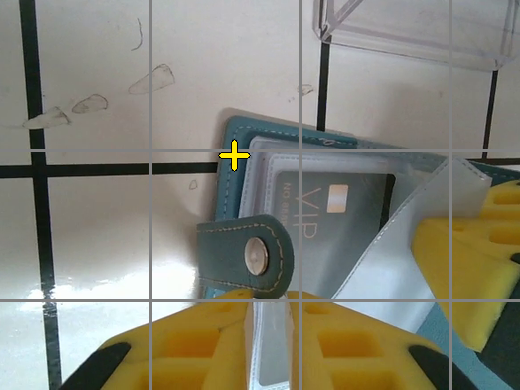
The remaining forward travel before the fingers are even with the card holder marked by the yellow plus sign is five centimetres.
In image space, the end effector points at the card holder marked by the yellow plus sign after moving up.
